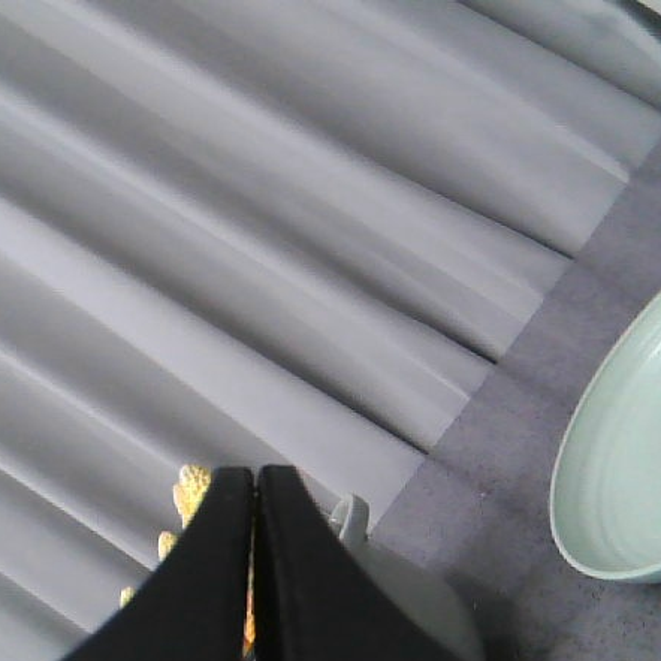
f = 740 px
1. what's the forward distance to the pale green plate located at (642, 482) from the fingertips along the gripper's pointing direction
It's 22.2 centimeters.
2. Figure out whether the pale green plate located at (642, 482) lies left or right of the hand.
I'm going with right.
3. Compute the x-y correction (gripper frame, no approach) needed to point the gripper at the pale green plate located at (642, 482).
You'd move 19.8 centimeters to the right and 13.5 centimeters down.
